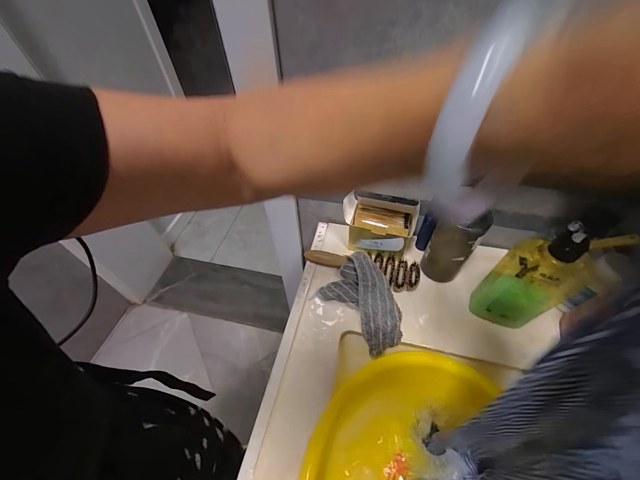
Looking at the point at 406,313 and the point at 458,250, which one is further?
the point at 406,313

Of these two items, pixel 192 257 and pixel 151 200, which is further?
pixel 192 257

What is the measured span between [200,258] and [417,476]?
1.335 m

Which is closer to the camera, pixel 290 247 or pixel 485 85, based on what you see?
pixel 485 85

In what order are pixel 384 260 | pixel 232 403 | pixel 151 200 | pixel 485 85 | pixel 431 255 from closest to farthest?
pixel 485 85 < pixel 151 200 < pixel 431 255 < pixel 384 260 < pixel 232 403

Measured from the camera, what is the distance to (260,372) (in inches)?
46.92

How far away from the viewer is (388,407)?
451 mm

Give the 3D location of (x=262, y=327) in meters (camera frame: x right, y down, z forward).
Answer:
(-0.261, 0.398, 1.260)

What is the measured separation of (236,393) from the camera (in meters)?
1.151

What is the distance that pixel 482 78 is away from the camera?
7.9 cm

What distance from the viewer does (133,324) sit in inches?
51.15

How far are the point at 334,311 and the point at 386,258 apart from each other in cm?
14.0

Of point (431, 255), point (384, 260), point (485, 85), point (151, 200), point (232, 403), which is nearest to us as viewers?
point (485, 85)

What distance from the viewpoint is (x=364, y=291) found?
0.465 m

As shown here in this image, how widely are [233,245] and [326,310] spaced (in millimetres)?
1080

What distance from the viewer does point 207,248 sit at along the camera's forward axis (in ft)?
4.811

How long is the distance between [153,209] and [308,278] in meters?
0.347

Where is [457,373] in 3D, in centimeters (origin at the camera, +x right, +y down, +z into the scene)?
(21.5, 20.9, 43.4)

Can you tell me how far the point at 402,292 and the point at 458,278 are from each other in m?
0.109

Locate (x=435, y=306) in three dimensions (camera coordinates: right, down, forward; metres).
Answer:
(0.209, 0.120, 0.501)

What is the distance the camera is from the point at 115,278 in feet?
4.003

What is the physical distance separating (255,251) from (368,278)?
106.2cm

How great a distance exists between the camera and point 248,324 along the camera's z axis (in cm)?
126.8
